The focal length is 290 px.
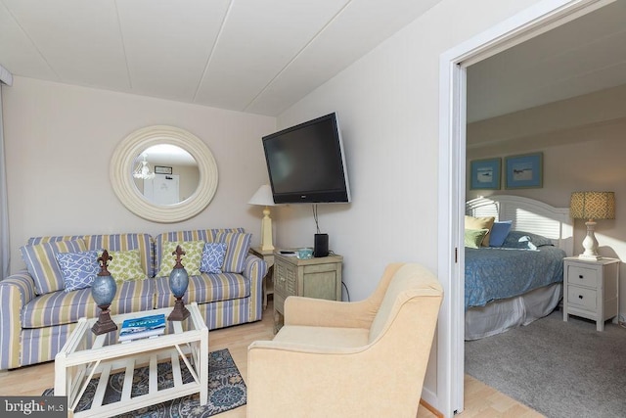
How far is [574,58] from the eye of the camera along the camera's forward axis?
2359mm

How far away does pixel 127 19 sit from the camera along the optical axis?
1.83 metres

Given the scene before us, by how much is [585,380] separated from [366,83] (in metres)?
2.56

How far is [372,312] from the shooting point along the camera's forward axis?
1.83m

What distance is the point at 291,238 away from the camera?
11.8 ft

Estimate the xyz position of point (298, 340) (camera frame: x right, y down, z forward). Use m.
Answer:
(-0.08, 0.73, 1.64)

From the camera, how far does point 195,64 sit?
2.42 metres

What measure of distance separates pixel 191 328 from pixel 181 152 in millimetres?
2175

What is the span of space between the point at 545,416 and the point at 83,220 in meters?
4.03

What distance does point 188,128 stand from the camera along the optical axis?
3.47 m

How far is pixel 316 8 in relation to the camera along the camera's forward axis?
172 cm

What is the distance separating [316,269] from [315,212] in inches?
31.9

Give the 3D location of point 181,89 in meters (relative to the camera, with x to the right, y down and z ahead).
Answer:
(-1.35, -1.22, 3.00)

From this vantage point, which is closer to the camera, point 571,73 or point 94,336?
point 94,336

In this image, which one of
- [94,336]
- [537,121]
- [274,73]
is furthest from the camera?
[537,121]

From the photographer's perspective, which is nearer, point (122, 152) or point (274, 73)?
point (274, 73)

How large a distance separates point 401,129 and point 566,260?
8.45ft

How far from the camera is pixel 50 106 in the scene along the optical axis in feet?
9.36

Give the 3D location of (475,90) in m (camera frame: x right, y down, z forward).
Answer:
(1.70, -1.23, 3.06)

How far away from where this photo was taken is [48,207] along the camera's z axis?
2.86 meters

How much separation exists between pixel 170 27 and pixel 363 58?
1.37m

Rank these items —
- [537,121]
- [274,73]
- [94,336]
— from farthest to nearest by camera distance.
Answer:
[537,121] → [274,73] → [94,336]

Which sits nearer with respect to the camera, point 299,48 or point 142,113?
point 299,48
